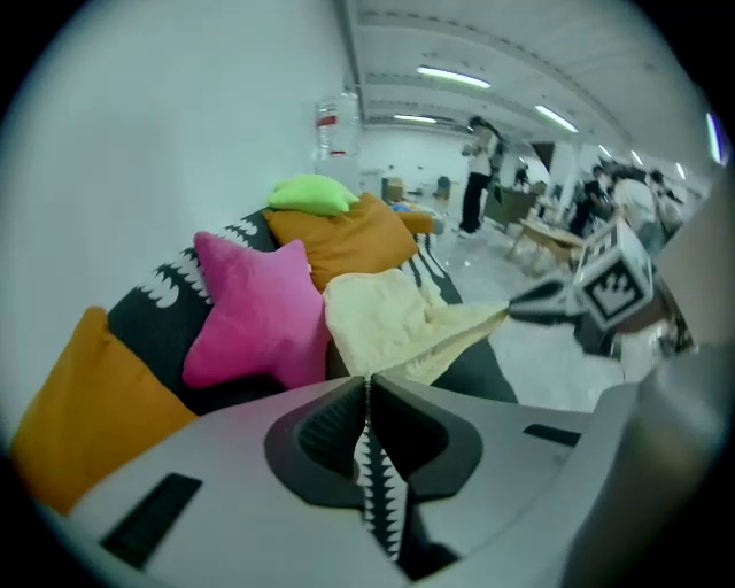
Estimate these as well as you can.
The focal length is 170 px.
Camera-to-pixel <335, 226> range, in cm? 53.6cm.
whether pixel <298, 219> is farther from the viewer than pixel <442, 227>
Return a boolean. False
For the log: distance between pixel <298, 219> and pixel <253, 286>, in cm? 32.8cm.
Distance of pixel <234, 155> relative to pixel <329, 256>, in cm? 45.1cm.
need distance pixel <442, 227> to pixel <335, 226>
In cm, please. 238.8cm.
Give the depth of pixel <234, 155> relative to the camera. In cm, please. 37.0cm.
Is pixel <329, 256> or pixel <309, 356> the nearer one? Pixel <309, 356>.
